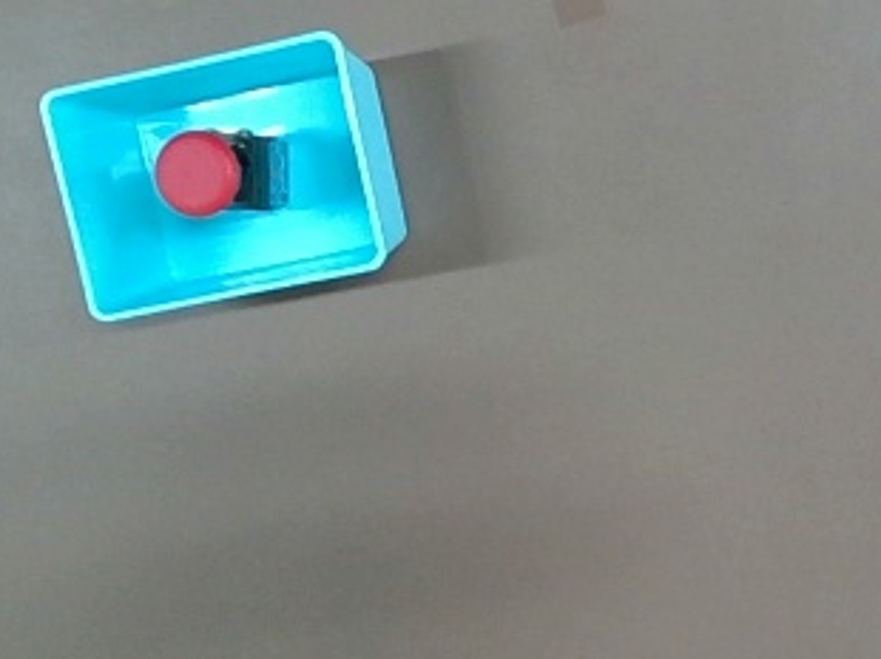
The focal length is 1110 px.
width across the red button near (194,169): 38 mm
